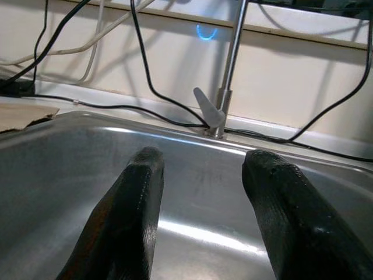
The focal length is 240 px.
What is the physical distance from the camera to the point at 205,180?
40.9cm

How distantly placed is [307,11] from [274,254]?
44.6cm

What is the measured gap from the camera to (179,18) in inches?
17.57

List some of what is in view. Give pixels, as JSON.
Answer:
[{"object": "faucet", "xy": [224, 70]}]

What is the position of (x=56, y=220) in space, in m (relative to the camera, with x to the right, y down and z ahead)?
(-0.199, 0.130, 0.355)

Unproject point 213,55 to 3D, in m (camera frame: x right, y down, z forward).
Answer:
(0.055, -0.159, 0.461)

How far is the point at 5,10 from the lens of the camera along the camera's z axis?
479mm

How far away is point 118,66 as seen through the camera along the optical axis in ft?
1.621

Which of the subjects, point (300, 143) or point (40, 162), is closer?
point (40, 162)

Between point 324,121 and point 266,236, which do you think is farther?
point 324,121

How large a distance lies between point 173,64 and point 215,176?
0.240 m

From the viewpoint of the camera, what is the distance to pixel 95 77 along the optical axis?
0.507 metres

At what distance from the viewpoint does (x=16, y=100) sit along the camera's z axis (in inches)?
17.82

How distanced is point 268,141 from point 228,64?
7.00 inches

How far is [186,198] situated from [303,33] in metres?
0.357

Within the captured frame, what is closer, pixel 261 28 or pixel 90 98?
pixel 261 28

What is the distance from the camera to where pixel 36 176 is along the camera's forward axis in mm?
319

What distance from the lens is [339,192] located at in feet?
1.116
